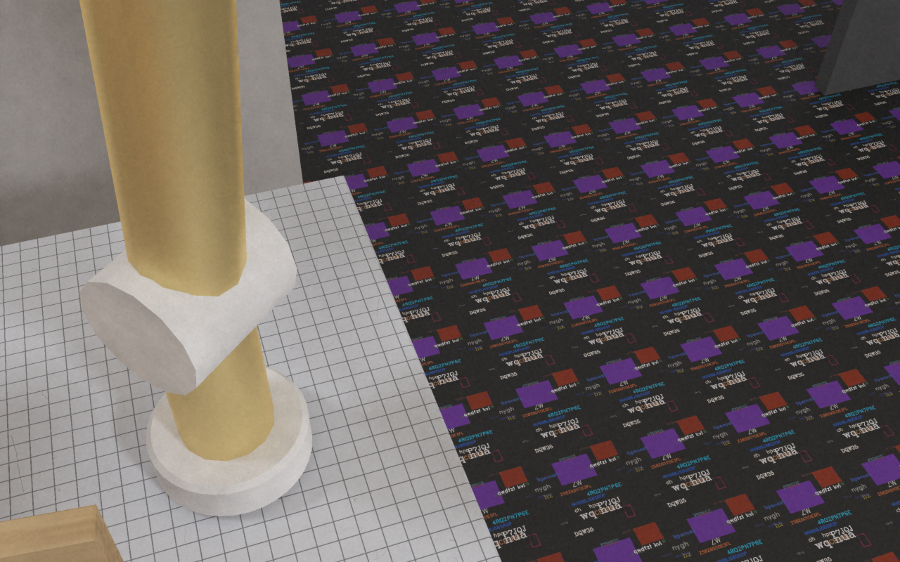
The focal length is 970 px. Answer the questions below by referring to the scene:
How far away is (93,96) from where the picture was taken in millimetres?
1141

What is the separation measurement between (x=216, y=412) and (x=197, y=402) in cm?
1.4

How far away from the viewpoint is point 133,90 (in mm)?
414

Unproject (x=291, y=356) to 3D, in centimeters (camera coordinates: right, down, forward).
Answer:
(-12.3, 5.8, 74.9)

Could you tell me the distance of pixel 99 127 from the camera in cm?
117.2

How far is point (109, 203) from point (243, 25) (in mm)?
304

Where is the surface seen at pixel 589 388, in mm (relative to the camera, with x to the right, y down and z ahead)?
(236, 181, 1635)

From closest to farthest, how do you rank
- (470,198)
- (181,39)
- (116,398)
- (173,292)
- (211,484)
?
(181,39) → (173,292) → (211,484) → (116,398) → (470,198)

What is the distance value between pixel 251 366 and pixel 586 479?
39.57 inches

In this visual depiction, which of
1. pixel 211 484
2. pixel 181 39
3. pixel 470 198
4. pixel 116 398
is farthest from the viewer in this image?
pixel 470 198

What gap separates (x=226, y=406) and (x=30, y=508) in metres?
0.17

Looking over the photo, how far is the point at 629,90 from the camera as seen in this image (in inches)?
87.74

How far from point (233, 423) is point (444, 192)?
1393 millimetres

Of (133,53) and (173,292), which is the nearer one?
(133,53)

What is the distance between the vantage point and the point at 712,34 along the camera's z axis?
2399 mm

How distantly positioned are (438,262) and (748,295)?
0.58 m

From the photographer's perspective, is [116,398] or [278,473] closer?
[278,473]

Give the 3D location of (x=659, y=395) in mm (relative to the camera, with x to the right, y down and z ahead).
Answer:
(351, 193, 1625)

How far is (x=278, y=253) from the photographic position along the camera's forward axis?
1.849ft

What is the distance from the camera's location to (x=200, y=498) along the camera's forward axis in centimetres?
63.4

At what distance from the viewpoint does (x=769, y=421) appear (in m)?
1.59

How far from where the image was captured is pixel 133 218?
48.3 cm
